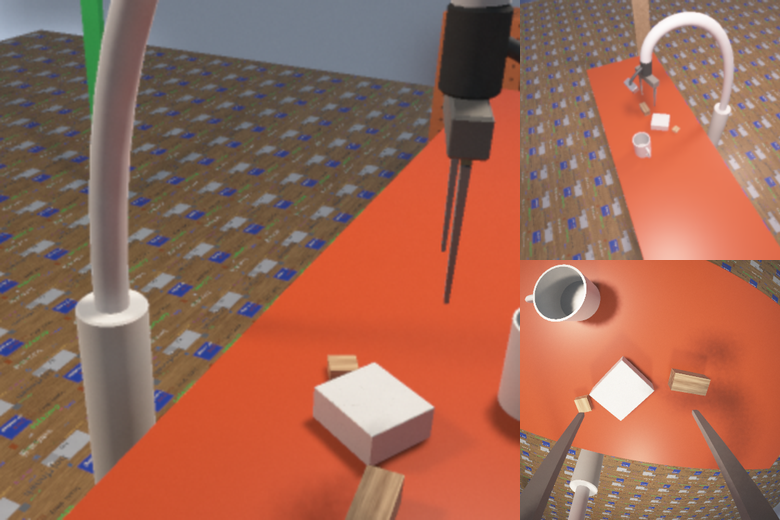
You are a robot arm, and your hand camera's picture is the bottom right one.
From the end effector fingertips to the mug it is 11 inches.
The axial distance from the jaws to the box at pixel x=622, y=389 is 6 inches.
Looking through the camera, the block at pixel x=688, y=382 is about 12 inches away.
To grasp the box at pixel x=622, y=389, the jaws have to slide left.
Laterally, the block at pixel x=688, y=382 lies away from the gripper tips by 4 inches right.
